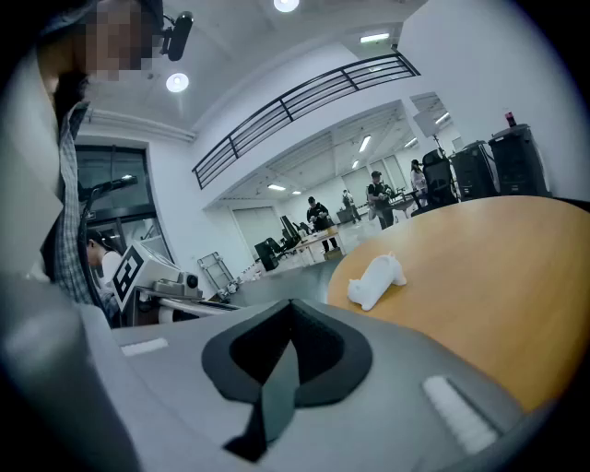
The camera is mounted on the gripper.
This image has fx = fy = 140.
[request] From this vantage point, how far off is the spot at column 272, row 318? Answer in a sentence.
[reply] From the look of it, the spot at column 272, row 318 is 3.4 inches from the camera.
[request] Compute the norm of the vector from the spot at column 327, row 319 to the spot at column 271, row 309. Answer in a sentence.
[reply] The distance from the spot at column 327, row 319 to the spot at column 271, row 309 is 1.6 inches.
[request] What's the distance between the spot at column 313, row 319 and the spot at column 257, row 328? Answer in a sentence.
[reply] The actual distance between the spot at column 313, row 319 and the spot at column 257, row 328 is close to 1.4 inches.
